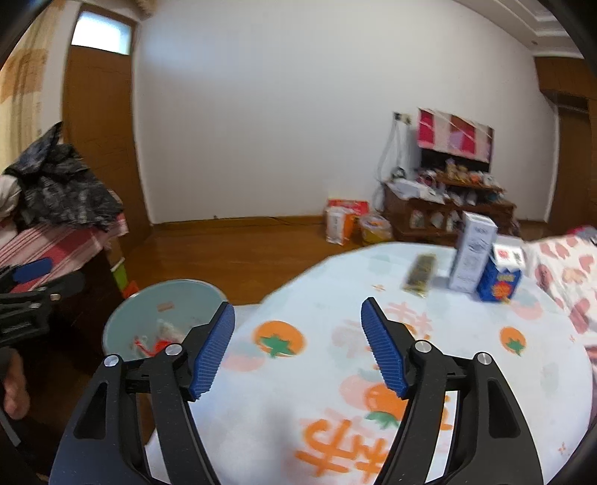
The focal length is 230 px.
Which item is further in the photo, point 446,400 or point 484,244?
point 484,244

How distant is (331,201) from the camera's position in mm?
2050

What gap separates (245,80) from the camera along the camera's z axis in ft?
5.210

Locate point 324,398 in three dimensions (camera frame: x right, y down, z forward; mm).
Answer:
(29, 156, 193)

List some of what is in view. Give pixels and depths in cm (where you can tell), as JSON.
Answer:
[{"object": "bin", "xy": [164, 317], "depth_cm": 40.2}, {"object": "dark flat wrapper", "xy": [420, 274], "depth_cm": 35.6}, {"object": "table", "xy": [335, 385], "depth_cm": 20.7}, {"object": "tall white carton", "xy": [472, 257], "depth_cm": 29.4}, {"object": "smaller blue carton", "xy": [500, 280]}]

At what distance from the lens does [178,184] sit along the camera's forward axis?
6.667 feet

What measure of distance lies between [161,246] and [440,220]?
249.5 centimetres

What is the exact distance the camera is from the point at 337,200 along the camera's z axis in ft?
6.714

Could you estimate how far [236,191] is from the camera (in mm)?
2083

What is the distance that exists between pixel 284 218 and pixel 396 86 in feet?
5.492

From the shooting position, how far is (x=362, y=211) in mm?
1863

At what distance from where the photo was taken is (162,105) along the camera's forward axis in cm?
162.9

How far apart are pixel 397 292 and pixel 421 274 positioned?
0.065m

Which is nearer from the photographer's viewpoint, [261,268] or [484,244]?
[484,244]

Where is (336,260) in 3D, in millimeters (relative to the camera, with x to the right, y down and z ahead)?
(78, 30, 428)

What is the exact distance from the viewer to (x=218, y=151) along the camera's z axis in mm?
1892

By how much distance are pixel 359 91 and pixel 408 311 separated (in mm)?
1978

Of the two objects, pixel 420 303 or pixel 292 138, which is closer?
pixel 420 303
